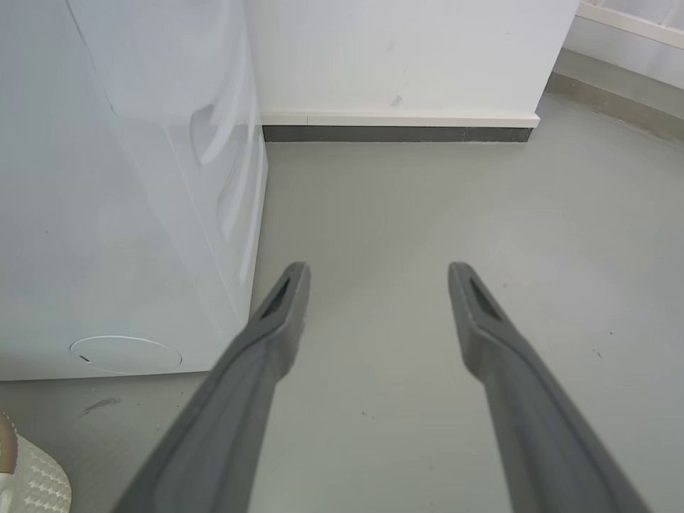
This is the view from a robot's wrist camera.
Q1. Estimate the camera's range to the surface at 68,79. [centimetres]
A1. 18.8 centimetres.

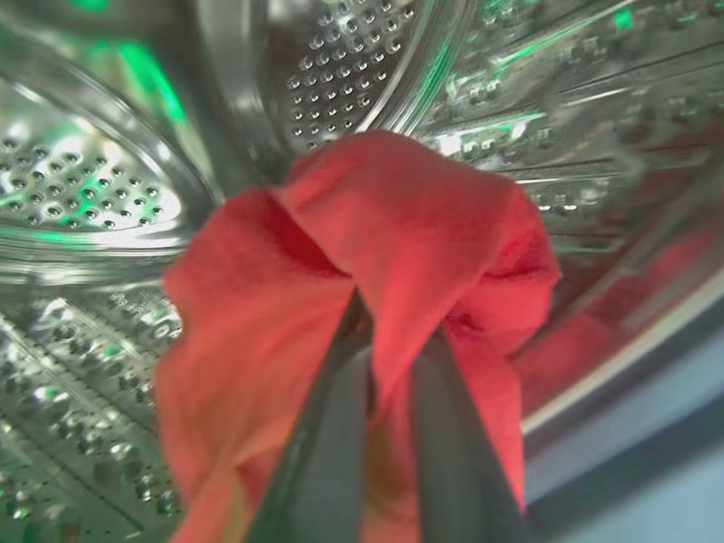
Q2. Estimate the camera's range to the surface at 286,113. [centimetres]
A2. 34.5 centimetres.

